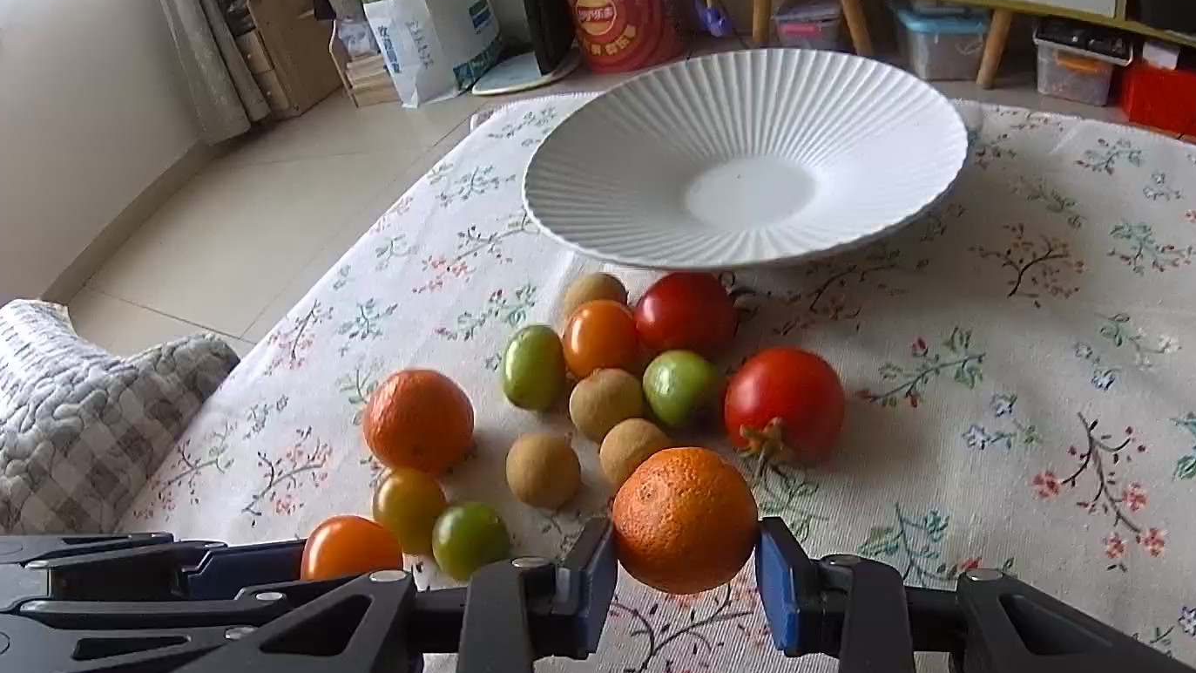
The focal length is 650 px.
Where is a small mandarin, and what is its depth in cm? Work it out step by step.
Position in the image: (686, 520)
Edge pixels: (673, 447), (697, 593)
Size in the image = sqrt((697 - 673)^2 + (593 - 447)^2) = 148 px
Physical size ≈ 3.3 cm
Distance = focal length * physical size / size in the image = 650 * 3.3 / 148 = 14.5 cm
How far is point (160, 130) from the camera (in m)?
1.521
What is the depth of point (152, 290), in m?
1.174
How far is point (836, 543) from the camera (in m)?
0.191
